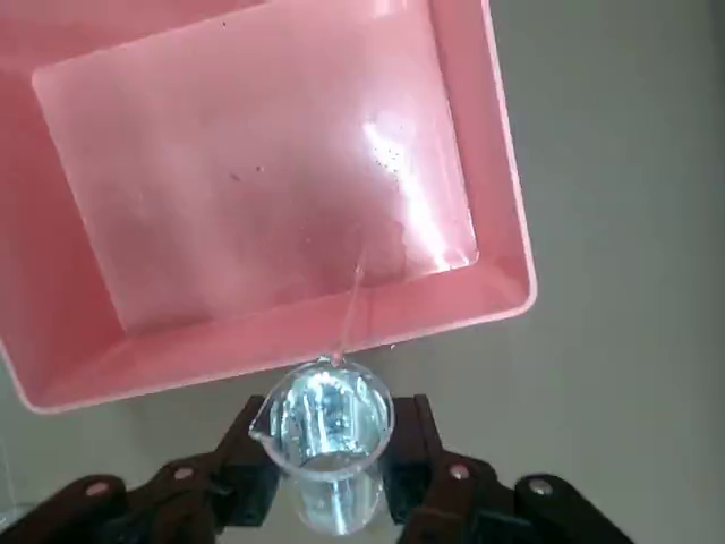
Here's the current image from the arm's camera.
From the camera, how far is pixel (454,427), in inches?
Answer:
~14.9 inches
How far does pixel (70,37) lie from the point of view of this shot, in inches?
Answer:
~11.6 inches
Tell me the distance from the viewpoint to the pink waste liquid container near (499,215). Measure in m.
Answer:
~0.271 metres
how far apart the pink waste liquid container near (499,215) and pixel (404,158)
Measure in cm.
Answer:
~9.4 centimetres
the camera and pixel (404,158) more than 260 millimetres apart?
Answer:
yes
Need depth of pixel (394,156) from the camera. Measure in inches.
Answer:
~13.0 inches
